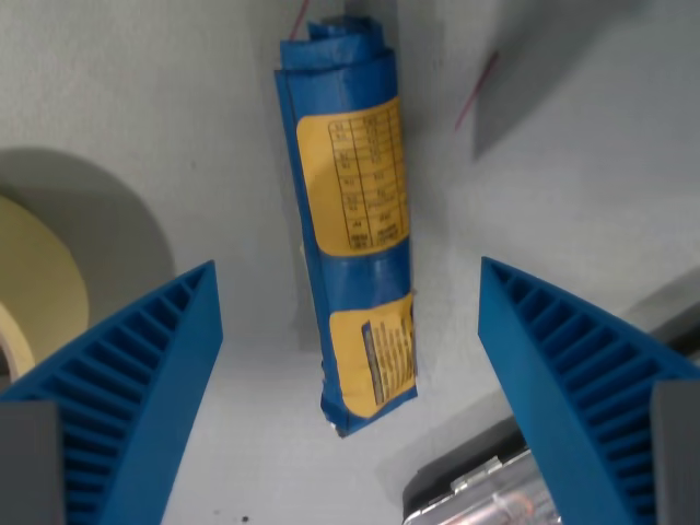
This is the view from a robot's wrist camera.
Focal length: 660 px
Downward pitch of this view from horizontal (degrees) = 65
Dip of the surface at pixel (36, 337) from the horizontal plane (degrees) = 90
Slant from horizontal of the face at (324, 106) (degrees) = 23
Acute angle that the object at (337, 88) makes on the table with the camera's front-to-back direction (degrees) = 6
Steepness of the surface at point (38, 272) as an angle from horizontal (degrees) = 90
